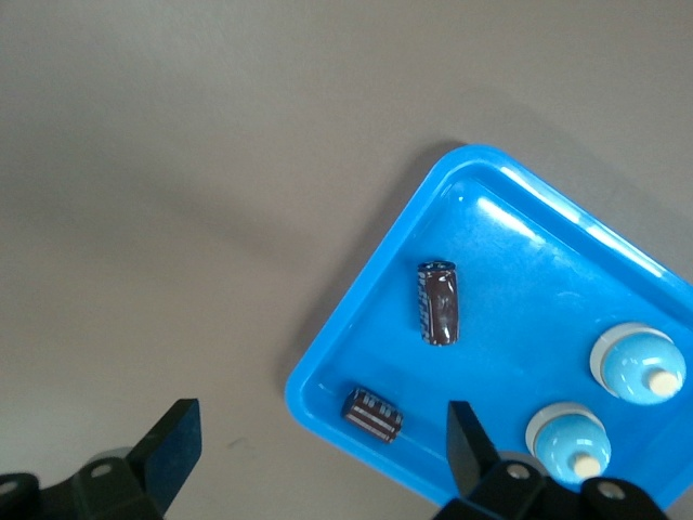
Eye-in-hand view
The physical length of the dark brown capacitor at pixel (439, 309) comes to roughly 6.4 cm.
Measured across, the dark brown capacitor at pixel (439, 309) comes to 2.9 cm.
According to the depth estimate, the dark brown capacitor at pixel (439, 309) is 31.7 cm from the camera.
